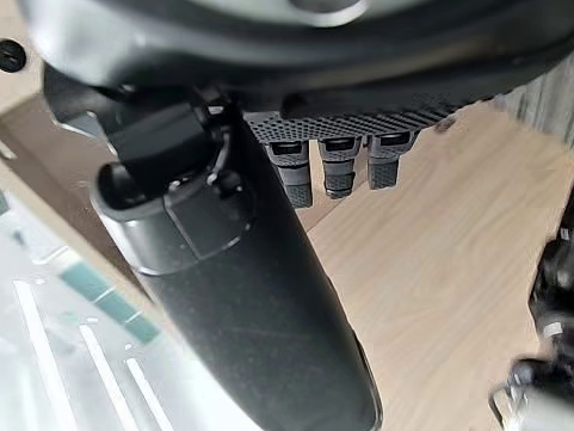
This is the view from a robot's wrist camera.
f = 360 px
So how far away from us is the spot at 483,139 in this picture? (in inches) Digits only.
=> 27.9
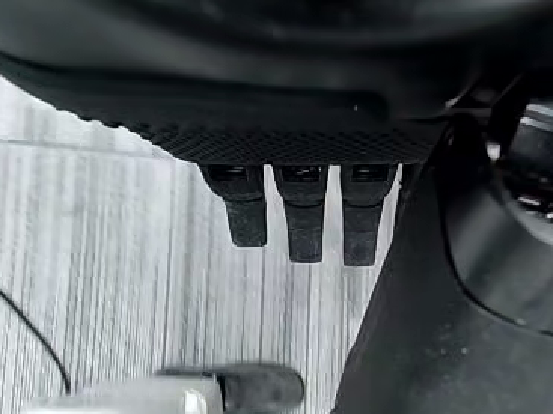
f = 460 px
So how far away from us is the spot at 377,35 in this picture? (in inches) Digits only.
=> 2.1
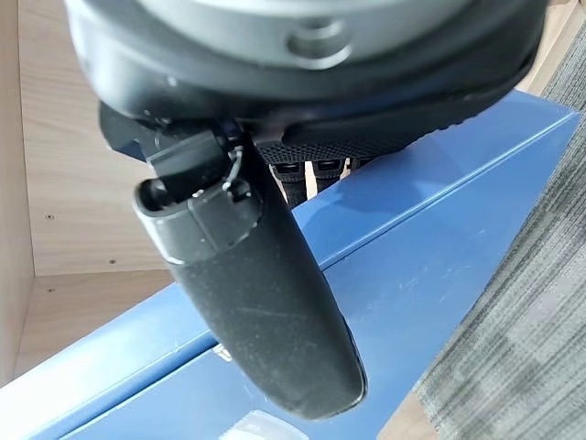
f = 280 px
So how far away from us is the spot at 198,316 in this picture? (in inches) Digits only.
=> 3.7
